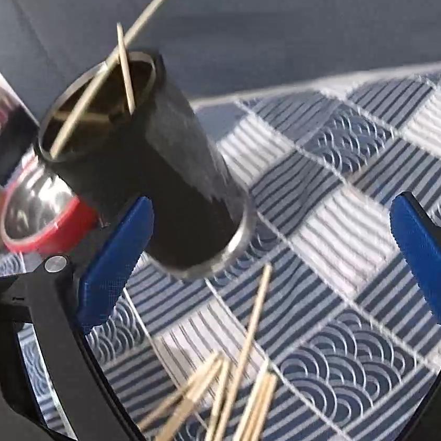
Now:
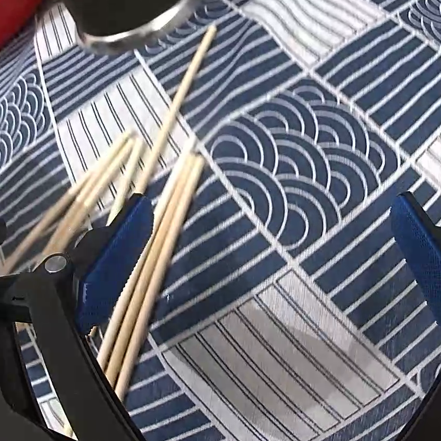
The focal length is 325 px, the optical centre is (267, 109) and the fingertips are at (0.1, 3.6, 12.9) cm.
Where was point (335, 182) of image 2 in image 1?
[369, 383]
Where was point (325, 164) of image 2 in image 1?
[362, 372]
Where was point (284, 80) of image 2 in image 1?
[330, 311]
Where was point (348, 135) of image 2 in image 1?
[379, 350]
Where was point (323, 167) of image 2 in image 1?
[361, 373]
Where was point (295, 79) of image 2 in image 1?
[338, 310]
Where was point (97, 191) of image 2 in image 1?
[200, 393]
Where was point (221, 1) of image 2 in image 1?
[271, 231]
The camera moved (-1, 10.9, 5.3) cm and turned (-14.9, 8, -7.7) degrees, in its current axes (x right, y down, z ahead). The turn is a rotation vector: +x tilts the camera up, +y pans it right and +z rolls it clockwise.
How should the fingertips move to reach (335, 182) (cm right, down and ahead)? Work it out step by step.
In image 1: (369, 383)
Lens distortion: too large to triangulate
Estimated depth ~ 14.5 cm
Right of the camera ~ 3.1 cm
Down from the camera ~ 3.4 cm
Offset = (right, down, depth) - fingertips = (3.1, 3.4, 14.5) - (0.1, 3.6, 12.9) = (3.0, -0.2, 1.6) cm
Would closing now pinch that exact spot? no
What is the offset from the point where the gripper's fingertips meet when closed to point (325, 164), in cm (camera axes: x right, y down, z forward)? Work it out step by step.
In image 1: (362, 372)
Lens distortion: too large to triangulate
Estimated depth ~ 15.1 cm
Right of the camera = (x - centre x) * depth / focal length = (325 - 267) * 15.1 / 325 = 2.7 cm
Down from the camera = (y - centre y) * depth / focal length = (164 - 109) * 15.1 / 325 = 2.6 cm
Offset = (right, down, depth) - fingertips = (2.7, 2.6, 15.1) - (0.1, 3.6, 12.9) = (2.6, -1.0, 2.2) cm
Would closing now pinch that exact spot? no
